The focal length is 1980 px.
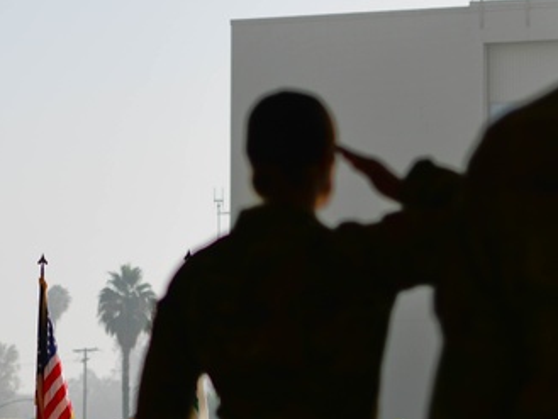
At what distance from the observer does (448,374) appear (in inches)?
125

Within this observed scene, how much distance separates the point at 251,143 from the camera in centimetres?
417

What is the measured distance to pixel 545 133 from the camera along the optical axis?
312cm

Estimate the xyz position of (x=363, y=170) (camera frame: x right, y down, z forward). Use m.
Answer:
(0.18, -0.08, 4.24)

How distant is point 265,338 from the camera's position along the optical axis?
3987 mm

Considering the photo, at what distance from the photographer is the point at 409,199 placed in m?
3.96

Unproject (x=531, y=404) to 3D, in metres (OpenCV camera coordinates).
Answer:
(0.38, 0.30, 3.06)

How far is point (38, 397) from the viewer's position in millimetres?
14308

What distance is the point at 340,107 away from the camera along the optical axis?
229ft

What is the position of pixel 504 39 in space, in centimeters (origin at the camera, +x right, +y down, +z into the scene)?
(756, -571, 6789)

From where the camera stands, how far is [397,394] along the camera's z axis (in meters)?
69.2

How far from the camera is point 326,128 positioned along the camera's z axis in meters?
4.16
